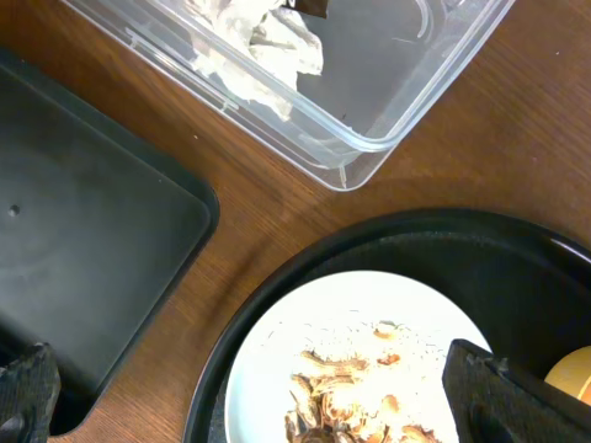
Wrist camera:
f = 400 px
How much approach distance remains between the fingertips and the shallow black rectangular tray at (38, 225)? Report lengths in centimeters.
19.0
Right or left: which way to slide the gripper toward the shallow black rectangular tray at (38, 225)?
left
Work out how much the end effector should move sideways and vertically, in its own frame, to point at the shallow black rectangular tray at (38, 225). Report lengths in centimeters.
left by 15.9 / down by 5.9
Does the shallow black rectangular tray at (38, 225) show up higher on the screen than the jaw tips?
yes
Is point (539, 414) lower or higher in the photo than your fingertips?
lower
